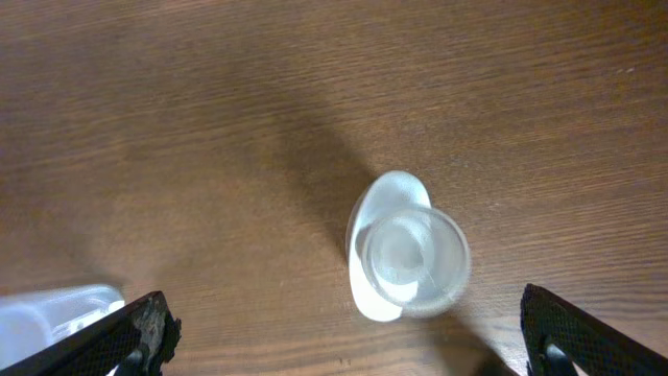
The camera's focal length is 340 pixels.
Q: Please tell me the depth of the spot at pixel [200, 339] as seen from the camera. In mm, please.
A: 232 millimetres
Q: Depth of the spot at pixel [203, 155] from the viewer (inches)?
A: 9.5 inches
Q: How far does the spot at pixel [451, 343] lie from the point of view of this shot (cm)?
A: 22.7 centimetres
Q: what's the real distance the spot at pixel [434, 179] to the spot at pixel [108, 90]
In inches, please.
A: 9.6 inches
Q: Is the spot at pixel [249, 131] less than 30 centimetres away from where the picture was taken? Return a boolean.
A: true
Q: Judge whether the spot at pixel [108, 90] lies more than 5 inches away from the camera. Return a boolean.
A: true
